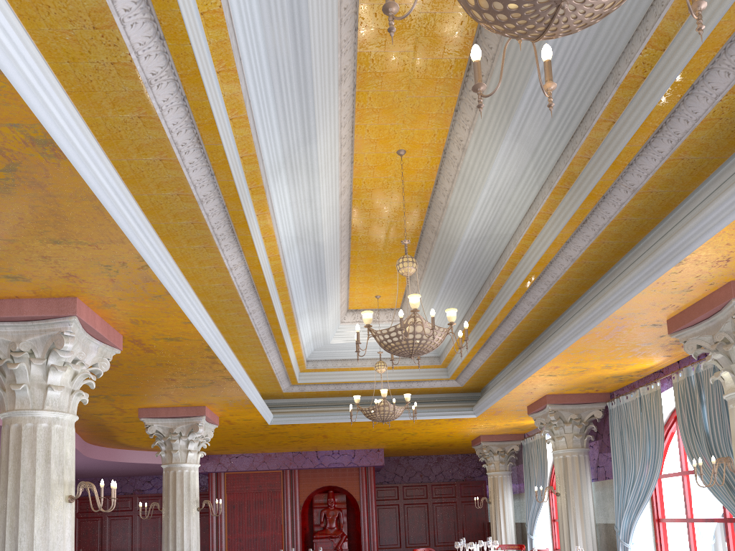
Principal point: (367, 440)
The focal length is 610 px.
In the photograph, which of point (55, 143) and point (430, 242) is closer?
point (55, 143)

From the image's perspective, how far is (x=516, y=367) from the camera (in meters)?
9.46

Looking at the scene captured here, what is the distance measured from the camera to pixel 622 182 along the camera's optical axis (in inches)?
187

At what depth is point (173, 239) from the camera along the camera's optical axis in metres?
5.25

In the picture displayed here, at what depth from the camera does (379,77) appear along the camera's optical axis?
503 cm

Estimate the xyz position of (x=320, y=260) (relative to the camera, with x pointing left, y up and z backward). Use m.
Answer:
(0.56, 2.15, -7.35)

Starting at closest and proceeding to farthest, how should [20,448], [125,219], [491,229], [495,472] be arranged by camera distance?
[125,219]
[20,448]
[491,229]
[495,472]

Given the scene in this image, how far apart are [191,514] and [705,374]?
752 cm

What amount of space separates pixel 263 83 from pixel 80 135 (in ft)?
5.41

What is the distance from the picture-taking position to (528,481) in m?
14.0

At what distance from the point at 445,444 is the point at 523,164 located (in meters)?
11.1

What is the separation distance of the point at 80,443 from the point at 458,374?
7.60 meters

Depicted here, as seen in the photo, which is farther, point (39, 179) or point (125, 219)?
point (125, 219)

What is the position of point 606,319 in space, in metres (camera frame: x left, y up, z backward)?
(-2.40, 1.21, -6.15)

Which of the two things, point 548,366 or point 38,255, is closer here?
point 38,255

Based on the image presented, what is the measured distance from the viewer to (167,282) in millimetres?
4809

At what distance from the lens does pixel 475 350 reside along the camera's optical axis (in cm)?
956

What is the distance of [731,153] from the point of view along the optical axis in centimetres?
431

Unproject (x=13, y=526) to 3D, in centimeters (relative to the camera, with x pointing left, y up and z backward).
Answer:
(286, -70, -497)

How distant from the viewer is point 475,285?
8021 mm

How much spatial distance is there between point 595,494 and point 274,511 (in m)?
8.75

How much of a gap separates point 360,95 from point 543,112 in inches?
61.0

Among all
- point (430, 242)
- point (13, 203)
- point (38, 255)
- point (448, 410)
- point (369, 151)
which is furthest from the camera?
point (448, 410)
